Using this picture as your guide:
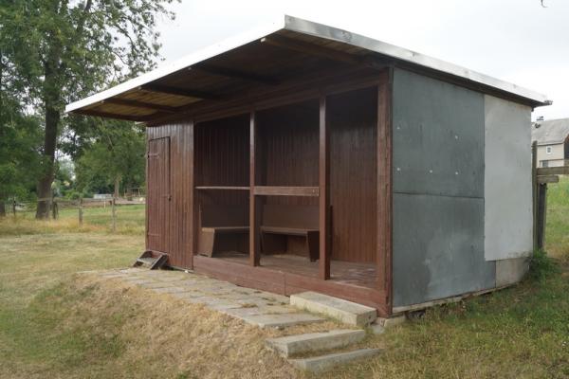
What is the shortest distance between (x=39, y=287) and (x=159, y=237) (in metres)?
1.92

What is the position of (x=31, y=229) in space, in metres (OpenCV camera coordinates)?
(-7.92, 1.26, 16.36)

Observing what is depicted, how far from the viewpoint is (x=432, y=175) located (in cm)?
519

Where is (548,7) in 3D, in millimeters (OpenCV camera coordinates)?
(2995, -2070, 5922)

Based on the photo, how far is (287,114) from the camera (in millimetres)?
7816

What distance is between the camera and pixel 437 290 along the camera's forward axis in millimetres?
5176

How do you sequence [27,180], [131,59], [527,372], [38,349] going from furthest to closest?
1. [131,59]
2. [27,180]
3. [38,349]
4. [527,372]

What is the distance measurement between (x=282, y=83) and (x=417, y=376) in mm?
3411

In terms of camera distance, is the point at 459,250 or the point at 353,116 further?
the point at 353,116

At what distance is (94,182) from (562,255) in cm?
5496

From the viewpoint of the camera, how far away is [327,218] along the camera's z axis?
5188 mm

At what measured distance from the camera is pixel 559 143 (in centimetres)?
4094

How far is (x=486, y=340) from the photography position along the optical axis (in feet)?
14.4

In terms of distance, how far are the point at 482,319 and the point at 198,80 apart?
3941 millimetres

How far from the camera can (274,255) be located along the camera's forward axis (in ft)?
25.8

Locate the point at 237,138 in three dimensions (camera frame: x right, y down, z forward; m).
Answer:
(-0.74, -0.80, 8.21)

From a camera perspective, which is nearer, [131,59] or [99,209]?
[131,59]

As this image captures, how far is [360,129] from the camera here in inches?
281

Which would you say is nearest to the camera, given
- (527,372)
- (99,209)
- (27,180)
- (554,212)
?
(527,372)

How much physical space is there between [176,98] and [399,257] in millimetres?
3784

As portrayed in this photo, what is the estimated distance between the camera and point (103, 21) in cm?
2012

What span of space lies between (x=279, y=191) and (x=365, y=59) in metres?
1.78

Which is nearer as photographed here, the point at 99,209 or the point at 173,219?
the point at 173,219
